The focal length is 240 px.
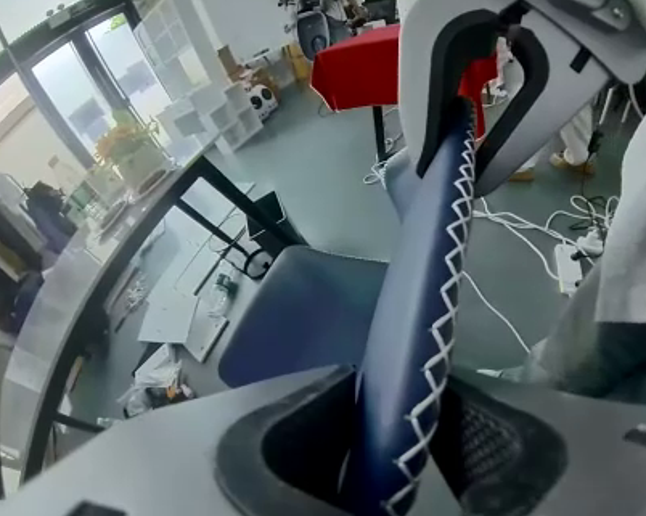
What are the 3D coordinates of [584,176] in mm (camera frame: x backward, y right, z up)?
(-804, 1405, 452)

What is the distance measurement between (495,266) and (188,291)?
5.511ft

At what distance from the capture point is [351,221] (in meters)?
1.313

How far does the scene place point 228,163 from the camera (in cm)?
255.8

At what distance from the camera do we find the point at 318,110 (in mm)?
2561

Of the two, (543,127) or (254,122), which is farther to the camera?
(254,122)

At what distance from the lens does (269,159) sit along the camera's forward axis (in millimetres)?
2199

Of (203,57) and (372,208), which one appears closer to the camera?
(372,208)

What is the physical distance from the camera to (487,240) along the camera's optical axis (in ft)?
2.981

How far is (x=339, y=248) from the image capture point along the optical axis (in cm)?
124.2

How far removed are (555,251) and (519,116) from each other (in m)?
1.088

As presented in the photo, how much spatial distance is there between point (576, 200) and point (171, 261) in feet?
8.607

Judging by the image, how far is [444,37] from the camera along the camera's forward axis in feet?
0.257

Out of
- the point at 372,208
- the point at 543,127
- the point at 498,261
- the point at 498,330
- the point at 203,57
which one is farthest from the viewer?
the point at 203,57

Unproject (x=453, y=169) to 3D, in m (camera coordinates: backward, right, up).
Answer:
(-0.090, 0.055, 0.039)

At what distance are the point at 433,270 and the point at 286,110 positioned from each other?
3.567 meters

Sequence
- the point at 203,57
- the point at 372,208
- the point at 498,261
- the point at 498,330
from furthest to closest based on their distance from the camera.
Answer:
the point at 203,57, the point at 372,208, the point at 498,261, the point at 498,330

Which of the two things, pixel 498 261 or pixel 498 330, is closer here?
pixel 498 330

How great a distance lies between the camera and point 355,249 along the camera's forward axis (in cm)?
119.1

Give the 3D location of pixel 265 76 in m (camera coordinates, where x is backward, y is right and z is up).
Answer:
(-3.310, -1.024, 2.774)

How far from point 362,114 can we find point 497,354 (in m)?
2.240

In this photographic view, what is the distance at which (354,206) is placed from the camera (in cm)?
137.1

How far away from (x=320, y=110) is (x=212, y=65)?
1.413 meters
